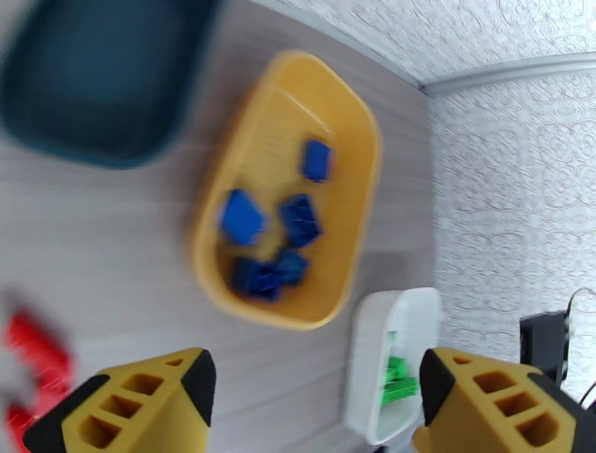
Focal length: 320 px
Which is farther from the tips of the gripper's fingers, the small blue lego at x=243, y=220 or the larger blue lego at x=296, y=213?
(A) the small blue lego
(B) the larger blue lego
B
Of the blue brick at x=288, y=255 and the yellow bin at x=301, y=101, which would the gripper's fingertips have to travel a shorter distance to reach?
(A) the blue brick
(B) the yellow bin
A
